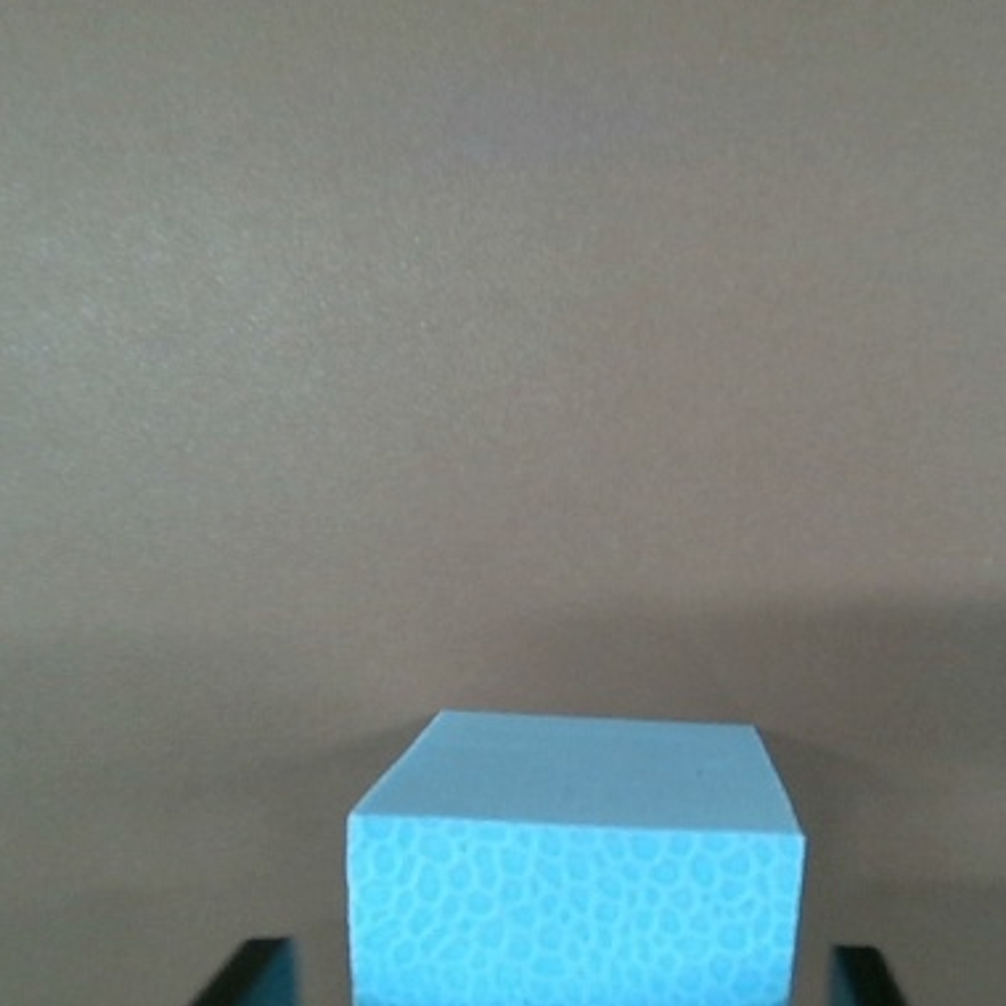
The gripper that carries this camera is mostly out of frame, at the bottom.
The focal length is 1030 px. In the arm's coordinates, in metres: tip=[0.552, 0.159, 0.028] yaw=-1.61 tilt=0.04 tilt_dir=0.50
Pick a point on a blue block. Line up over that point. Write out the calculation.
Blue block: pixel (578, 893)
Spot straight below the gripper: (571, 977)
Gap right in the image: about 0.004 m
Gap up in the image: about 0.026 m
Image right, in the arm's axes = (cos(yaw), sin(yaw)) = (cos(-1.61), sin(-1.61)) = (-0.039, -0.999)
Image up, in the arm's axes = (-sin(yaw), cos(yaw)) = (0.999, -0.039)
Move = gap right * image right + gap up * image up = 0.004 * (-0.039, -0.999) + 0.026 * (0.999, -0.039) = (0.026, -0.005) m
Target = tip + move = (0.552, 0.159) + (0.026, -0.005) = (0.578, 0.154) m
Length of the move = sqrt(0.026^2 + (-0.005)^2) = 0.026 m
Lined up before the move (within 0.02 m)? 0.026 >= 0.02, so no
